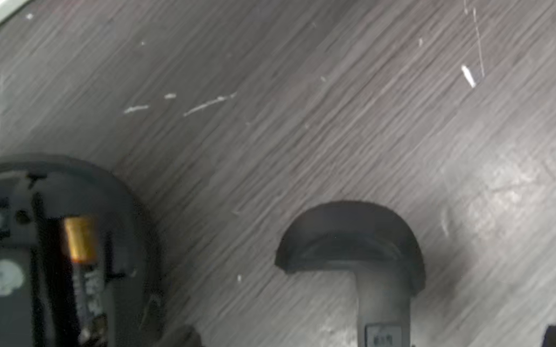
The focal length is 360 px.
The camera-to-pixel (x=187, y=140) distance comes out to 144 millimeters.
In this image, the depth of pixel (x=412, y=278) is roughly 125 millimeters.
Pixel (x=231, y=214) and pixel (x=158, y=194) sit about 28 millimeters from each other.
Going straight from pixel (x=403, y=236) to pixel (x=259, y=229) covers 53 millimeters.
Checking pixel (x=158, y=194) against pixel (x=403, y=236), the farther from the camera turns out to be pixel (x=158, y=194).
